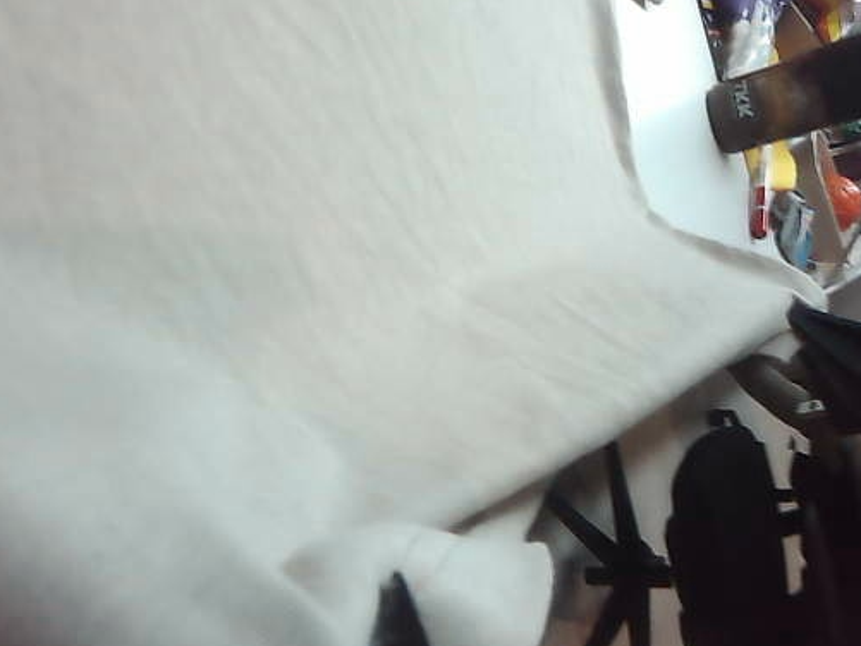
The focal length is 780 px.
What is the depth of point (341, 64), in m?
0.288
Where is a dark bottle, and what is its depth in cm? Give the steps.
Pixel: (818, 91)
Opposite edges: (827, 46), (852, 121)
Span in pixels = sqrt((852 - 827)**2 + (121 - 46)**2) = 79 px
True span ~ 6.8 cm
Distance = focal length * true span / span in pixels = 780 * 6.8 / 79 = 67.1 cm
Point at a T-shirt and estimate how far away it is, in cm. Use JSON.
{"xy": [217, 220], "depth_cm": 22.2}
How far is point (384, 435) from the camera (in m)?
0.244
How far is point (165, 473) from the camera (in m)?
0.173
